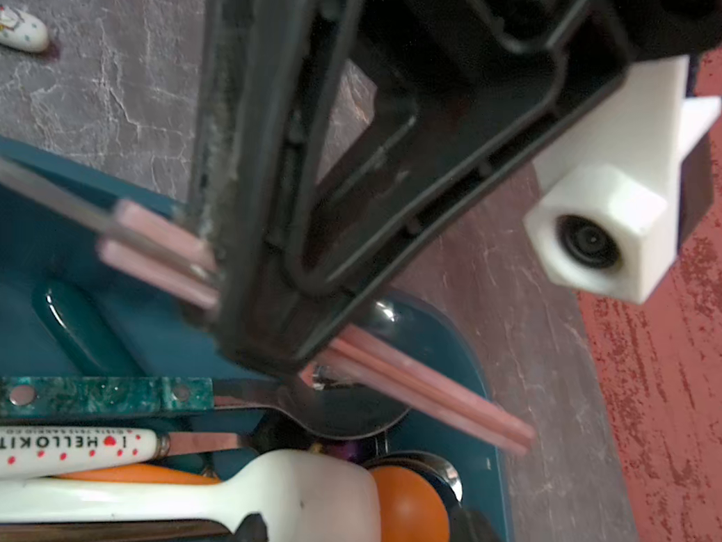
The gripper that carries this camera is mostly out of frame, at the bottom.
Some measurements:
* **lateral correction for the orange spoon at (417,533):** right
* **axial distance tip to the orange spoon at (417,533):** 6 centimetres
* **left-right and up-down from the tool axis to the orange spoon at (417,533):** right 2 centimetres, then down 8 centimetres
